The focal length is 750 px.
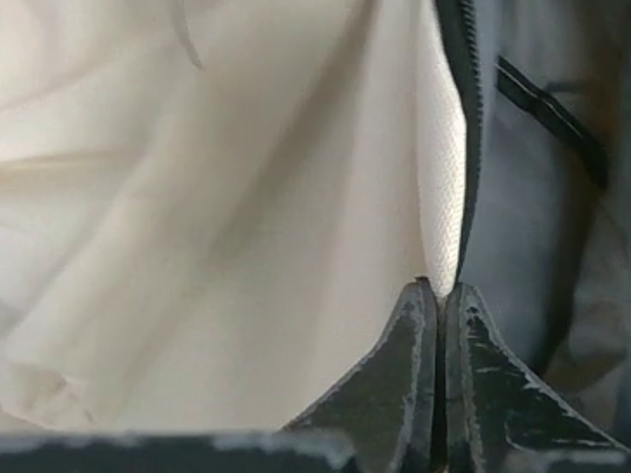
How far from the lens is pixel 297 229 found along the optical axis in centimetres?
30.4

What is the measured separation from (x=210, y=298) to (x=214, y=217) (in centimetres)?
3.3

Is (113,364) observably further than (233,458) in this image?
Yes

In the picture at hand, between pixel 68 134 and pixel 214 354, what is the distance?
0.104 metres

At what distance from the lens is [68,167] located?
1.050 ft

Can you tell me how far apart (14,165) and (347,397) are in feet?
0.855

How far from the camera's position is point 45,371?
31.6 centimetres

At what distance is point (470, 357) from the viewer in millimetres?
101

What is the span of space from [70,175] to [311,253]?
0.103 metres

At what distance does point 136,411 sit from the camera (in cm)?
32.0

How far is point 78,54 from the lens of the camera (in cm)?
31.7

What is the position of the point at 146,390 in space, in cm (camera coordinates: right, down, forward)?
(-6.6, 6.2, 32.1)

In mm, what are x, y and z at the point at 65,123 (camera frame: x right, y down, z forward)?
(-96, -45, 314)

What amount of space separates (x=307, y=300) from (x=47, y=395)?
108mm

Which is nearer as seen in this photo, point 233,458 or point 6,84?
point 233,458

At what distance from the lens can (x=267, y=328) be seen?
307mm

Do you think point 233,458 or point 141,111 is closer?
point 233,458

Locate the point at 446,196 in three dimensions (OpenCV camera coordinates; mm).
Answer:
(25, -8, 143)

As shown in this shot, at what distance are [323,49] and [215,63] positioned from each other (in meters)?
0.043

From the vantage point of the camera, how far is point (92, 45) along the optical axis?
31.6 centimetres

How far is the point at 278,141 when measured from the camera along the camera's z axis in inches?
12.00
